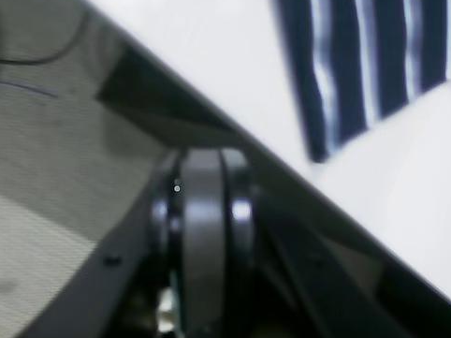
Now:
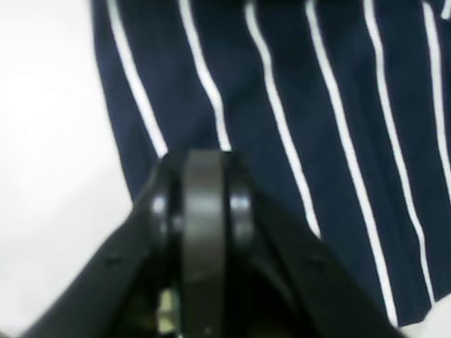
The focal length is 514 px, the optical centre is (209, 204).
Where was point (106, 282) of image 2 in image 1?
on the gripper
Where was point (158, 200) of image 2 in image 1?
on the gripper
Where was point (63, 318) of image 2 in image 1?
on the gripper
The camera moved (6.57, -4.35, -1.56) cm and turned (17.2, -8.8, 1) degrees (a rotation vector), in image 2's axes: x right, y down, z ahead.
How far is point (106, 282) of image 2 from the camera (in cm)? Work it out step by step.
Same point in image 1: it moves with the camera, so can't triangulate
Estimated depth ≈ 7.8 cm
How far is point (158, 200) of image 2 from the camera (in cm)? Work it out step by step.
Same point in image 1: it moves with the camera, so can't triangulate
Estimated depth ≈ 9.7 cm
